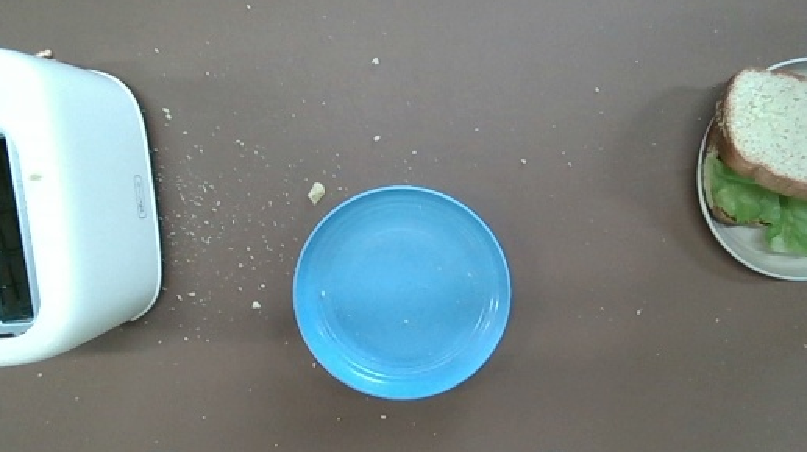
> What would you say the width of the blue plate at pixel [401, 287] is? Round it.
about 8 in
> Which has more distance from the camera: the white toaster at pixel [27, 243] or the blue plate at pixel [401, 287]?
the blue plate
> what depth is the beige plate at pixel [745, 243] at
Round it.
about 22 in
